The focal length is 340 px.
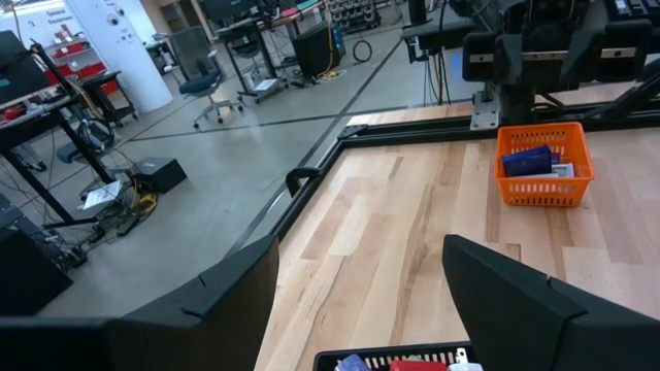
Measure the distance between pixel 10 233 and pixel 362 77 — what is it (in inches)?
146.61

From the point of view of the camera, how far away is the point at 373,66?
15.220ft

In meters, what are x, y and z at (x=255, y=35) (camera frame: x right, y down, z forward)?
(-1.074, -2.123, 4.594)

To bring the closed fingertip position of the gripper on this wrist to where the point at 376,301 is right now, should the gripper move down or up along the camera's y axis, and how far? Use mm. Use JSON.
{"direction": "down", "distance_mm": 122}

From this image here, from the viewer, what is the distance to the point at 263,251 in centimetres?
9.0

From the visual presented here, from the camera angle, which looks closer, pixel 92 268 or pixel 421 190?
pixel 421 190

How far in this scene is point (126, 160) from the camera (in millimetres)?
3568

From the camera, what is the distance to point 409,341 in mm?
360

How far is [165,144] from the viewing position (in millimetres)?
4487

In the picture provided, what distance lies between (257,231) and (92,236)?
163.1 cm

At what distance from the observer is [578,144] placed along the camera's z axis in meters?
0.482

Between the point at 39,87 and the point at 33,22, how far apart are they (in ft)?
8.792

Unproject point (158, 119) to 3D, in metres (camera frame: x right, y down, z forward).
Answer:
(-2.816, -1.129, 5.352)

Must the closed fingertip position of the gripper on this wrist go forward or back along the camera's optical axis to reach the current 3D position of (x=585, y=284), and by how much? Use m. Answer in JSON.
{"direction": "forward", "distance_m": 0.245}

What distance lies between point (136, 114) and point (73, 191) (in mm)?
2453

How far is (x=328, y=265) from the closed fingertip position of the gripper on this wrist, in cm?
39.5

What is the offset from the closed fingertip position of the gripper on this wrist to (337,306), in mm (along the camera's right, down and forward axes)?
(-4, 132, 317)

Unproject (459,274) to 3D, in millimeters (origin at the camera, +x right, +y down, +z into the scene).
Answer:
(36, 24, 95)

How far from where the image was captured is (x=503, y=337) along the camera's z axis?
7.5 centimetres

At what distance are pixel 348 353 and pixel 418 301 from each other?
126 mm

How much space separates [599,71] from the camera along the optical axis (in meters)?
0.382

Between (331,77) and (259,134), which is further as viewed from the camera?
(331,77)

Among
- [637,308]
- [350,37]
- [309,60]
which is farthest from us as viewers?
[350,37]

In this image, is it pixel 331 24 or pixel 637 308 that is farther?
pixel 331 24

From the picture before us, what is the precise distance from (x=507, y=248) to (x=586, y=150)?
180 mm

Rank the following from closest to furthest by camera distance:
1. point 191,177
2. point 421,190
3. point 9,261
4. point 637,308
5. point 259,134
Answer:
point 637,308 → point 421,190 → point 9,261 → point 191,177 → point 259,134

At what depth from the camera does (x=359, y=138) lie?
0.781 meters
